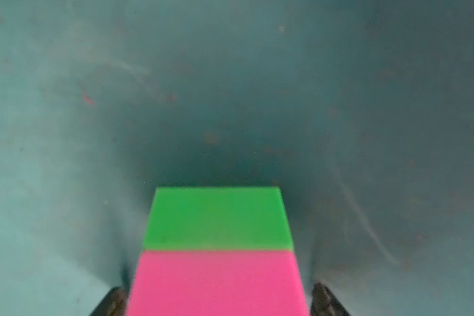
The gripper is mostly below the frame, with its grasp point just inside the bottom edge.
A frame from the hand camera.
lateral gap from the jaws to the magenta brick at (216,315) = 0.1 inches left
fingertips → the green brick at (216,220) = 1.5 inches
